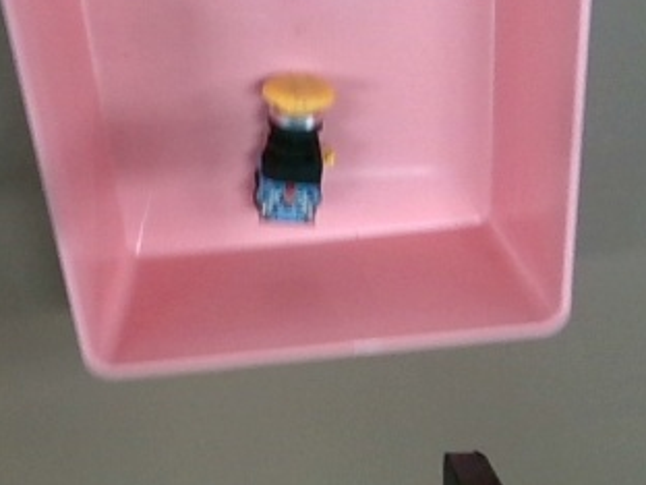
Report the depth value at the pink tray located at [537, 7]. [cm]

37.8 centimeters

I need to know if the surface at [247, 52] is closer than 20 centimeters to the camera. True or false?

false

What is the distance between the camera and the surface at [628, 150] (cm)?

47.8 centimeters

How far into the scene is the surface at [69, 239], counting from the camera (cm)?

37.6 centimeters

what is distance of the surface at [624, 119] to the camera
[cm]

46.8 centimeters

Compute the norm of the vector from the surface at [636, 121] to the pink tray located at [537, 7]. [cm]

12.7 centimeters

